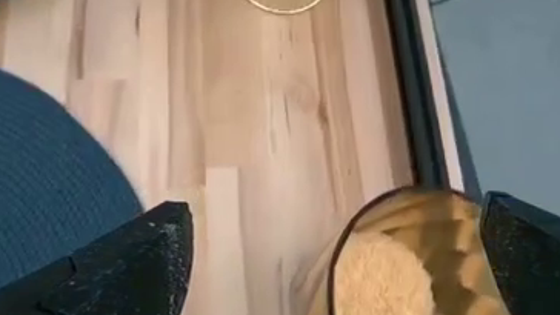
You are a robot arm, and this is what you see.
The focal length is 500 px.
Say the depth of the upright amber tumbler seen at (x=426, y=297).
274 mm
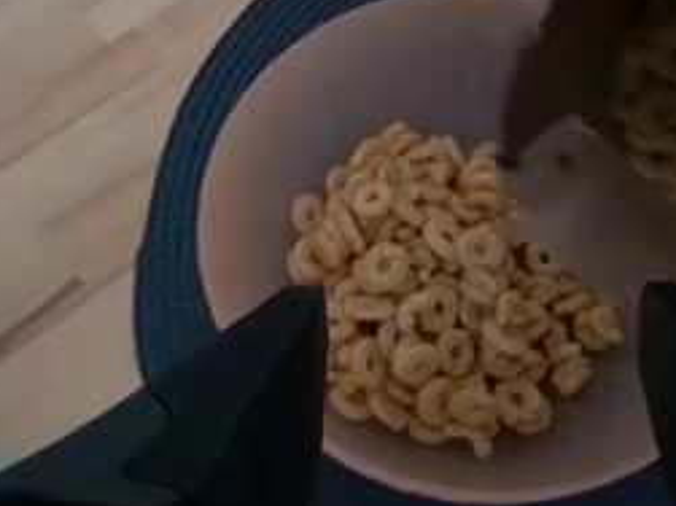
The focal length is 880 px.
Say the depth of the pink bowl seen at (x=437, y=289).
283 mm
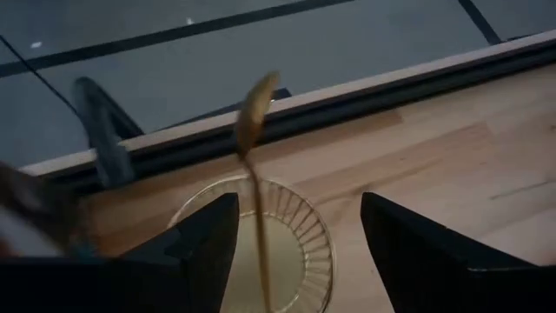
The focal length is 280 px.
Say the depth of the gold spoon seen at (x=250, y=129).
108 mm
